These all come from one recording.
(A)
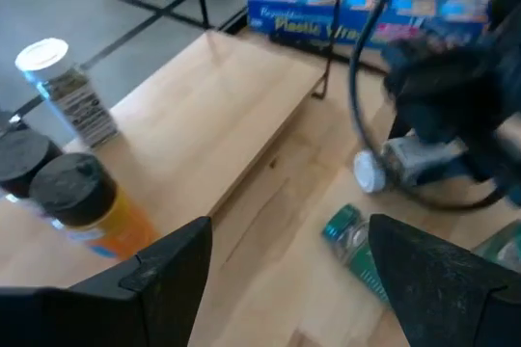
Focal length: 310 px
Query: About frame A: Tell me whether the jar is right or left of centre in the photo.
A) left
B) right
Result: A)
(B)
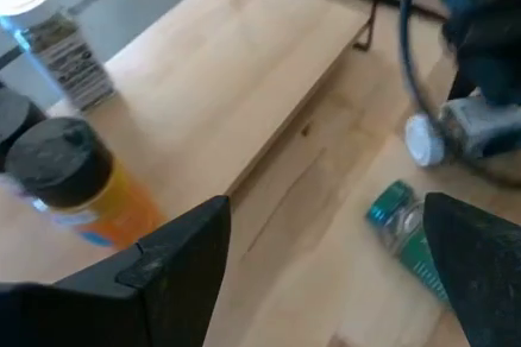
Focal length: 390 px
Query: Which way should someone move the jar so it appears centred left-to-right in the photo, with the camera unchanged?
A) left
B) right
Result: B)
